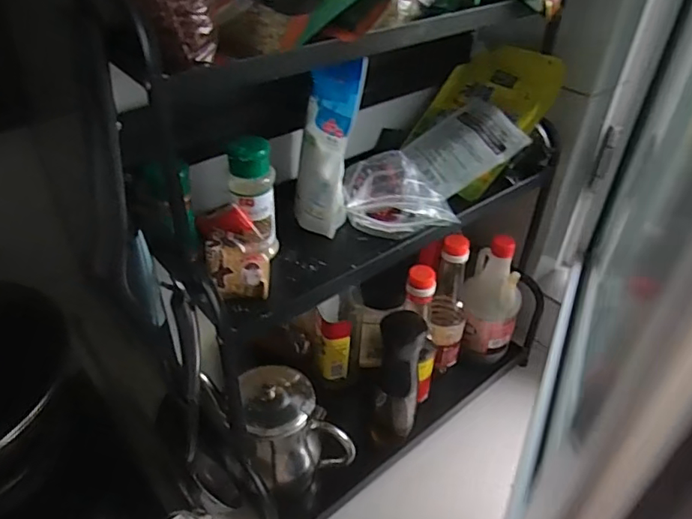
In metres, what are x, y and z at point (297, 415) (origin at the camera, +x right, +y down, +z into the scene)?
(-0.055, 0.178, 0.607)

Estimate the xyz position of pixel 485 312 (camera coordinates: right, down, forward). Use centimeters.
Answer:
(20.7, 7.8, 79.3)

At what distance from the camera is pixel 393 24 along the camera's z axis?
0.48m

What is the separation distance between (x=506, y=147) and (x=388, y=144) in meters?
0.17

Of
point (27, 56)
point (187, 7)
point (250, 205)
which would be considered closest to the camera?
point (187, 7)

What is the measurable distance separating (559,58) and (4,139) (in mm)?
884

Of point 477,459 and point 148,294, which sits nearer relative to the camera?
point 148,294

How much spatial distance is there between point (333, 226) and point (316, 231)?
2.2 cm

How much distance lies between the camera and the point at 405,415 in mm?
696

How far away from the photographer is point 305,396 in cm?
63.0

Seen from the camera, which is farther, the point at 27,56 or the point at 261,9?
the point at 27,56

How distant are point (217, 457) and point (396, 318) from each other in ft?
0.95

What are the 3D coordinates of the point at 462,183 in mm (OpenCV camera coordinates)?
(135, -88, 617)

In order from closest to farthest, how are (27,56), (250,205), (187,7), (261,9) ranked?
(187,7) < (261,9) < (250,205) < (27,56)

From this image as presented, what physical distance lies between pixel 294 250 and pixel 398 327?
158mm

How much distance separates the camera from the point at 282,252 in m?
0.56

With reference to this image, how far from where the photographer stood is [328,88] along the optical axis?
0.52 metres

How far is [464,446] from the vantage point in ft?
2.53

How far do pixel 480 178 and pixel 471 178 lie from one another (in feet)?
0.07

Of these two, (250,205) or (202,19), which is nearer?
(202,19)

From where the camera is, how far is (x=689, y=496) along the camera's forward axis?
25.4 centimetres

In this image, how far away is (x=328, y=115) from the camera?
530 mm

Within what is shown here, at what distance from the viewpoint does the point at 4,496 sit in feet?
2.21
